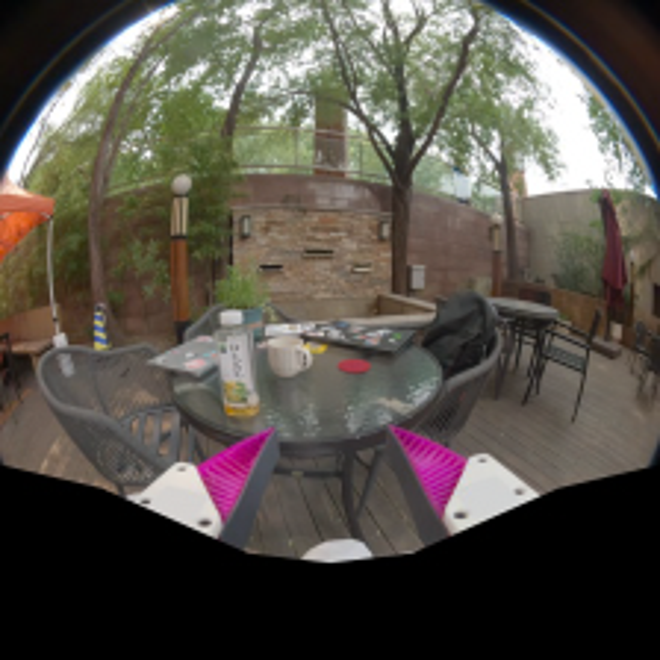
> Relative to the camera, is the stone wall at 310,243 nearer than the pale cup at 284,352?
no
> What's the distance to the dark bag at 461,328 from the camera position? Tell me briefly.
That's 87 cm.
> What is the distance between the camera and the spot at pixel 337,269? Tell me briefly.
Maybe 367 cm.
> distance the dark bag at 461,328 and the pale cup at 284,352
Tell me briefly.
approx 65 cm
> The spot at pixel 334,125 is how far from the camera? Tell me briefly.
Roughly 301 cm from the viewpoint.
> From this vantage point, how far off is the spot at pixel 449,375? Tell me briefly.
Its depth is about 83 cm.
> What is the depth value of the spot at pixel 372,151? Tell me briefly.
Estimated at 333 cm.
